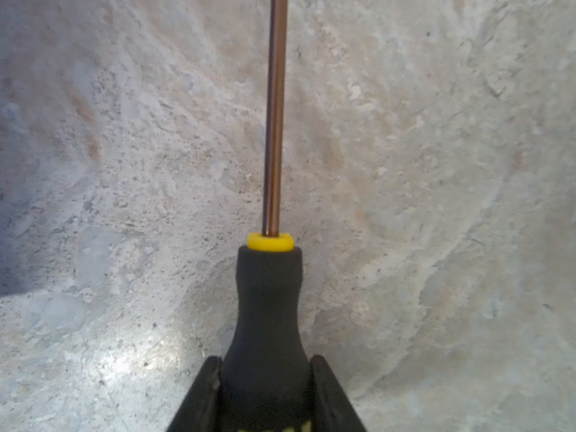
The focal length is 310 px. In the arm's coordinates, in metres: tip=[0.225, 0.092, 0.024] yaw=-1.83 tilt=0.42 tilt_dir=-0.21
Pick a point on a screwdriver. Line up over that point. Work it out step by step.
Screwdriver: at (268, 398)
Going straight down, the gripper lands at: (260, 367)
Error right in the image ≈ 0.002 m
Error up in the image ≈ 0.004 m
Image right, in the arm's axes = (cos(yaw), sin(yaw)) = (cos(-1.83), sin(-1.83)) = (-0.256, -0.967)
Image up, in the arm's axes = (-sin(yaw), cos(yaw)) = (0.967, -0.256)
Move = error right × image right + error up × image up = 0.002 × (-0.256, -0.967) + 0.004 × (0.967, -0.256) = (0.003, -0.003) m
Target = tip + move = (0.225, 0.092) + (0.003, -0.003) = (0.228, 0.089) m
Length of the move = √(0.003² + (-0.003)²) = 0.004 m
Lined up to begin with (within 0.02 m)? 0.004 < 0.02, so yes
